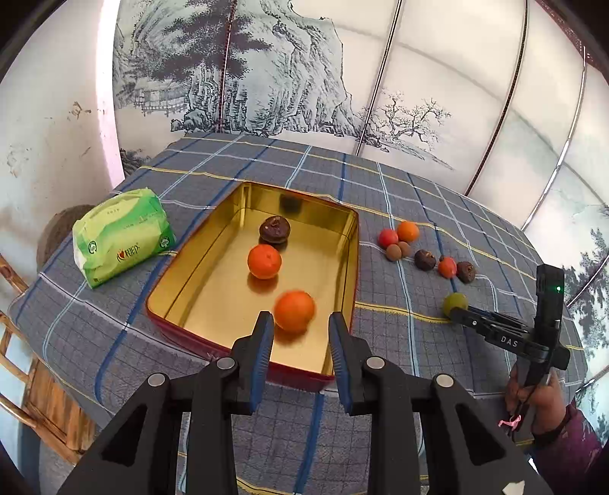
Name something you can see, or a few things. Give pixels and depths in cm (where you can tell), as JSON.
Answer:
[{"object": "dark brown fruit", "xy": [275, 230], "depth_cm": 30.3}, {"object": "gold-lined red tin", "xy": [344, 274]}, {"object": "blurred orange", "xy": [295, 310], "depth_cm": 21.2}, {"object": "green tissue pack", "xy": [121, 236], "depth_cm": 21.1}, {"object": "wooden chair", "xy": [34, 396]}]

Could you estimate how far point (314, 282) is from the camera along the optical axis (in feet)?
0.93

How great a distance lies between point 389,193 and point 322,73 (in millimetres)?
455

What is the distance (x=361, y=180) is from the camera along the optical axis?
524 mm

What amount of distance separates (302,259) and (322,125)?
0.60m

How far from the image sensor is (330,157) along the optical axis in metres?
0.60

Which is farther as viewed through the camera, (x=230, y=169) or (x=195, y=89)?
(x=195, y=89)

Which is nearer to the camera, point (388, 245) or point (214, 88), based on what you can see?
point (388, 245)

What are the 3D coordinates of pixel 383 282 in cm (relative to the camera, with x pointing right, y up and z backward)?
(10.9, -3.2, -30.3)

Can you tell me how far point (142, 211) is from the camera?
0.23 metres

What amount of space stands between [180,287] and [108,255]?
0.335 ft

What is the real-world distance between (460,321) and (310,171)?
42.1 centimetres

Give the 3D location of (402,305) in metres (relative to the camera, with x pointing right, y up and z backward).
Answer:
(0.130, -0.060, -0.281)

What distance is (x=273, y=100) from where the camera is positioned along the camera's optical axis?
25.01 inches

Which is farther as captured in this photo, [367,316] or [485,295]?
[485,295]

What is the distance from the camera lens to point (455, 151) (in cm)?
67.4

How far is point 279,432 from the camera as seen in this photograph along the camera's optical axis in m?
0.16

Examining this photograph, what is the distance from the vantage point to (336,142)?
74.2 centimetres
